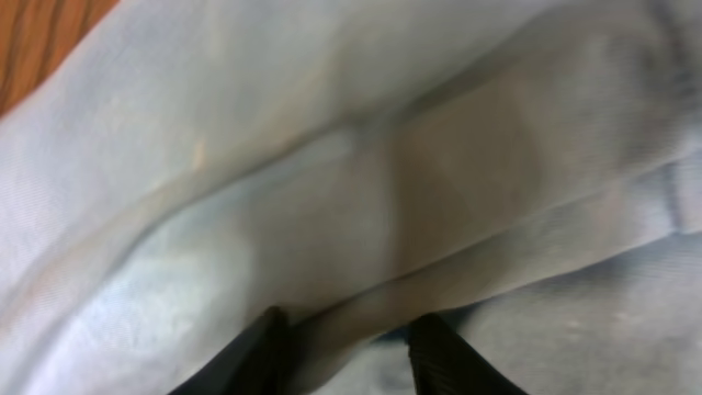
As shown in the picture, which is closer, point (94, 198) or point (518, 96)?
point (518, 96)

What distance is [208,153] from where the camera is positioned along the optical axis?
9.9cm

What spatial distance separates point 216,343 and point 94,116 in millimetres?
79

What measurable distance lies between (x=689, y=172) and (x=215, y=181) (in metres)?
0.112

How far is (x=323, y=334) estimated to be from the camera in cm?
10.1

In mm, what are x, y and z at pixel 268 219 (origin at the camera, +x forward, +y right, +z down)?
(99, -22, 7)

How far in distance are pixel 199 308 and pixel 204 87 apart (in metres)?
0.069

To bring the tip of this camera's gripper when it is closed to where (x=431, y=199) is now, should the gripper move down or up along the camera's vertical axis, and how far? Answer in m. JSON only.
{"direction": "up", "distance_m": 0.034}

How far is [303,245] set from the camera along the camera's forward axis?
9.7 centimetres

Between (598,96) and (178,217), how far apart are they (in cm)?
11.1

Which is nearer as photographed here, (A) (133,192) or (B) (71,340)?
(A) (133,192)

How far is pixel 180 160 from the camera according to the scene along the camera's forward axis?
0.101 m

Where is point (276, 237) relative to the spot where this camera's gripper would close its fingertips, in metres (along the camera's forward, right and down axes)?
(0.004, -0.019, -0.023)

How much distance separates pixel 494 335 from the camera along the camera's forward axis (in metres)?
0.096

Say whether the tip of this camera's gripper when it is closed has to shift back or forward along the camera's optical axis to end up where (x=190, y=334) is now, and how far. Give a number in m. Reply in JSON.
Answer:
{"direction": "forward", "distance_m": 0.023}

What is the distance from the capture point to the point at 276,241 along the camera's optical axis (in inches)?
3.90

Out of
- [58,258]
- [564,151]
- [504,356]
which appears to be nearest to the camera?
[564,151]

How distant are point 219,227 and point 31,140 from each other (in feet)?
0.218

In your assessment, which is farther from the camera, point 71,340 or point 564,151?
point 71,340

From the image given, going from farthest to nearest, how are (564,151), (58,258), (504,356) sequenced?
(58,258)
(504,356)
(564,151)

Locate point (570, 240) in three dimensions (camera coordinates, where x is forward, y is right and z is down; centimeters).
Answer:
(8.2, 5.2, 1.0)

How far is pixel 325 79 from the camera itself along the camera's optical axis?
0.291ft

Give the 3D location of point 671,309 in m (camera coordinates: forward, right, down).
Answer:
(0.086, 0.079, 0.028)

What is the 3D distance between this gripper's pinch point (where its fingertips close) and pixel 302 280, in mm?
18

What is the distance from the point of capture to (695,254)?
8.0 centimetres

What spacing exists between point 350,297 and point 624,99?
0.077 metres

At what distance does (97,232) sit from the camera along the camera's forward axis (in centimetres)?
11.4
